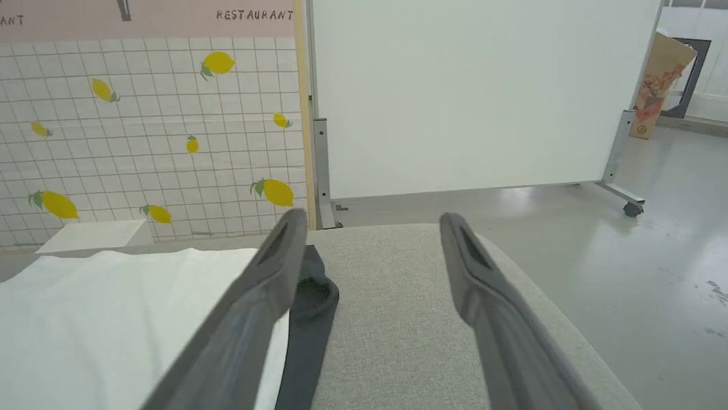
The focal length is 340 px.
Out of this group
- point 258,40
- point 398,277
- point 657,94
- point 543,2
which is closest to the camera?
point 398,277

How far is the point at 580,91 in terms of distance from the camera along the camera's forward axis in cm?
115.0

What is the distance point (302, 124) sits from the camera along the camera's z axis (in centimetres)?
89.3

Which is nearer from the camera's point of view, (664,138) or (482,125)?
(482,125)

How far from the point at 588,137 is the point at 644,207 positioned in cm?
36.4

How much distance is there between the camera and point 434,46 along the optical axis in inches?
39.51

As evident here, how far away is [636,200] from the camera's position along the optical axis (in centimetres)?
120.4

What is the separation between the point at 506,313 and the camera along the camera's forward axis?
7.3 cm

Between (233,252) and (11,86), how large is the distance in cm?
80.5

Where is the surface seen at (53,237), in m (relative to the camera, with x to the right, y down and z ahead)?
(-0.835, 0.088, 0.870)

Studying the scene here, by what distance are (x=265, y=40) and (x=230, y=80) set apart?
0.130m

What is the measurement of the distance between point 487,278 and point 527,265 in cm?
105.2

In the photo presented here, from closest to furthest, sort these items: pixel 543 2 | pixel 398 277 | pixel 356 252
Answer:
pixel 398 277 → pixel 356 252 → pixel 543 2

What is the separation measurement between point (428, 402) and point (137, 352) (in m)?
0.259

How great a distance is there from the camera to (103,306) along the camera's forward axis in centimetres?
34.9

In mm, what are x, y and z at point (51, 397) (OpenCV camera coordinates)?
(-252, 155, 261)

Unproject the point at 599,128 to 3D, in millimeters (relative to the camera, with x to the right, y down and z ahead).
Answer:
(878, -284, 1231)

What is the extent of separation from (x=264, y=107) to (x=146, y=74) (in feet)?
0.931

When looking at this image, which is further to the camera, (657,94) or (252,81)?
(657,94)

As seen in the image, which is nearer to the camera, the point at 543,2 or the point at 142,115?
the point at 142,115

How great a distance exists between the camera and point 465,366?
0.307m

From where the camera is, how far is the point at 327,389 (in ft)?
0.918

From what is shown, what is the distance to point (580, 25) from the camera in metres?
1.042
